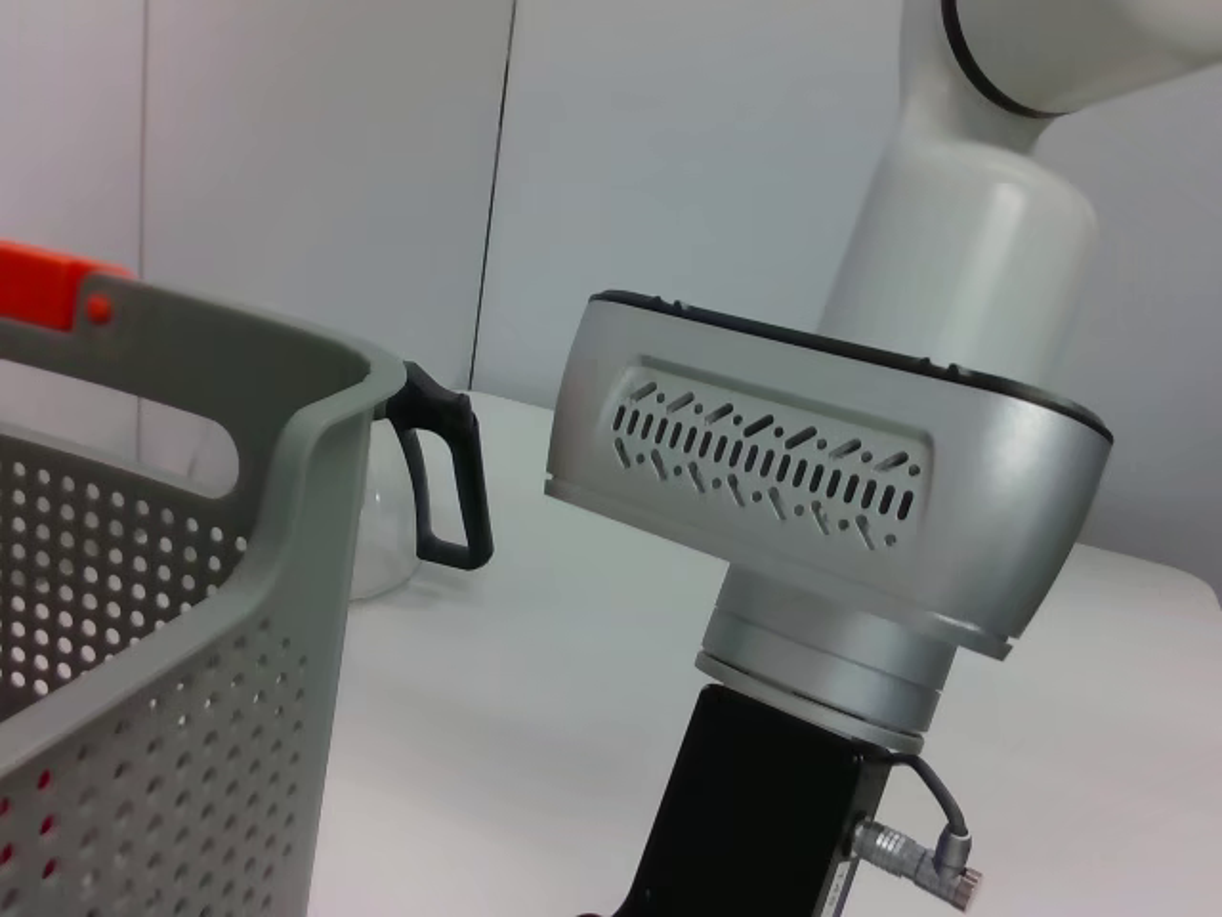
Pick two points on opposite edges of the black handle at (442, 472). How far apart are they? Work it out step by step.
Real size ≈ 11.2 cm
Edge pixels: (414, 363), (468, 568)
Size in the image = √((468 - 414)² + (568 - 363)²) = 212 px
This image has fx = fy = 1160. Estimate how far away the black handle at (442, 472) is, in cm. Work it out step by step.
Depth = focal length · real size / size in the image = 1160 · 11.2 / 212 = 61.3 cm
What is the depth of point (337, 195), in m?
0.739
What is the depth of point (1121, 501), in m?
0.897
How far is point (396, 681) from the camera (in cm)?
53.4
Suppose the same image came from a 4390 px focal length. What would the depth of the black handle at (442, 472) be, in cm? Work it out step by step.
Depth = focal length · real size / size in the image = 4390 · 11.2 / 212 = 231.9 cm
